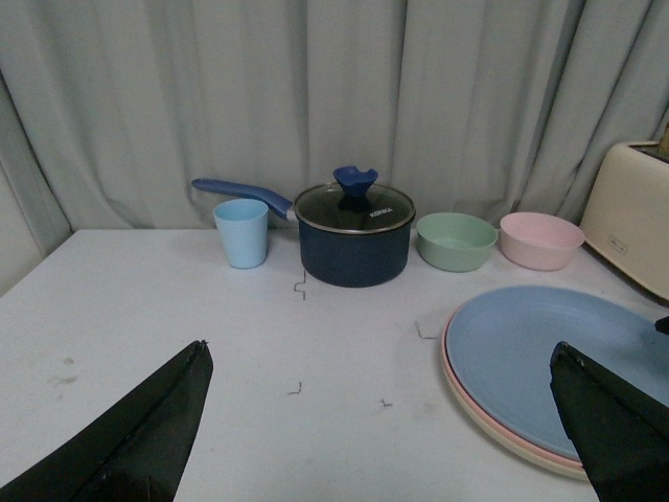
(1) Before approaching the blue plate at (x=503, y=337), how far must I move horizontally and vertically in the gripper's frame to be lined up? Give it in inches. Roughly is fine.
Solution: 7 inches right, then 9 inches down.
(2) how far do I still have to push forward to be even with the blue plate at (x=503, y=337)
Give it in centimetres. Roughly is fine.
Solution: Roughly 28 centimetres.
